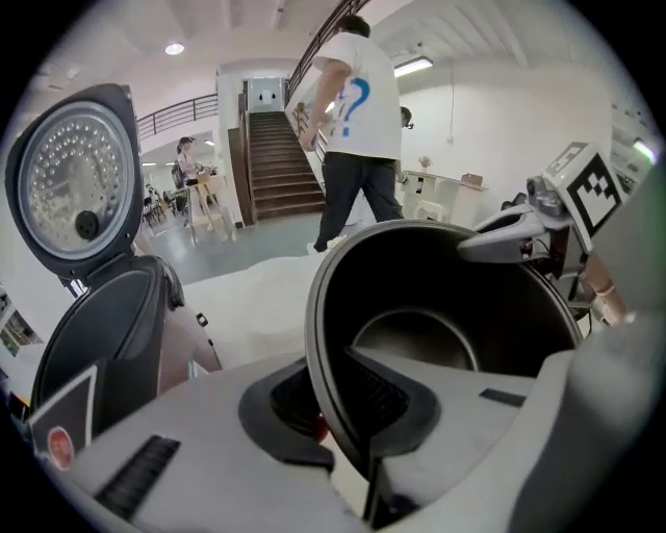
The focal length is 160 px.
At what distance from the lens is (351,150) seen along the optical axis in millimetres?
644

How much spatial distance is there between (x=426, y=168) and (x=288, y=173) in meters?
2.30

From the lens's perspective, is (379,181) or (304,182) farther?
(304,182)

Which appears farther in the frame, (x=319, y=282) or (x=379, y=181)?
(x=379, y=181)

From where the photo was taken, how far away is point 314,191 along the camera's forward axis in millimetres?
2576

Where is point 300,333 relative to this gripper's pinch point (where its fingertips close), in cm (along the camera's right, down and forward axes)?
(-7.3, 7.8, 18.1)

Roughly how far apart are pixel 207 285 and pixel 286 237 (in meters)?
1.54

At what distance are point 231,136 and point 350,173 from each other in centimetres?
177.1

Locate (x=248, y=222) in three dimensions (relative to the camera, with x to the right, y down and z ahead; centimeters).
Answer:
(-121.1, -63.9, 202.8)

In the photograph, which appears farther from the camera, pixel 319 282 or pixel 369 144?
pixel 369 144

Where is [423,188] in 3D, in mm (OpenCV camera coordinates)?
(1198, -1045, 1798)

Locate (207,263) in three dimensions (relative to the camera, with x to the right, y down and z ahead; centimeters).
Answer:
(-136.9, -3.4, 144.1)

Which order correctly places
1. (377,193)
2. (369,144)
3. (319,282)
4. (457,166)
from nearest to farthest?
(319,282) < (369,144) < (377,193) < (457,166)

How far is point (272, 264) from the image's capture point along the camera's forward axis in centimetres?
46.1

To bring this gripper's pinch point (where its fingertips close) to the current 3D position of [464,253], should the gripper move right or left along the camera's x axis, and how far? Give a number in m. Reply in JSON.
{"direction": "right", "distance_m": 0.134}

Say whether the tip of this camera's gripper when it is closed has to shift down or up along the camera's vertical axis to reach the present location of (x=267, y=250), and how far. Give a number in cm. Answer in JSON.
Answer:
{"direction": "up", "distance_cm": 23.7}

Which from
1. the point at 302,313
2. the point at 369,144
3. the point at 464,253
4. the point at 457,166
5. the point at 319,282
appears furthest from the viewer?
the point at 457,166

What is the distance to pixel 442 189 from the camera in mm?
1632

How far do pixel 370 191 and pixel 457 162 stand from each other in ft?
5.82

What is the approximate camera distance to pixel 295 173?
263.6 cm

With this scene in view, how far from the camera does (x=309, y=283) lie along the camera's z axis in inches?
15.80

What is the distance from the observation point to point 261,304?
0.34 metres

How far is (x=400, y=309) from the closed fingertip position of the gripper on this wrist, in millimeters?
87

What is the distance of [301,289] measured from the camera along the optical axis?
0.38 m

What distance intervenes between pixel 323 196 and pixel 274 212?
0.90m

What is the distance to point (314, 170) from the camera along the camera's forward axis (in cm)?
270.6

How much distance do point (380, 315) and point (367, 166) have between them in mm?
815
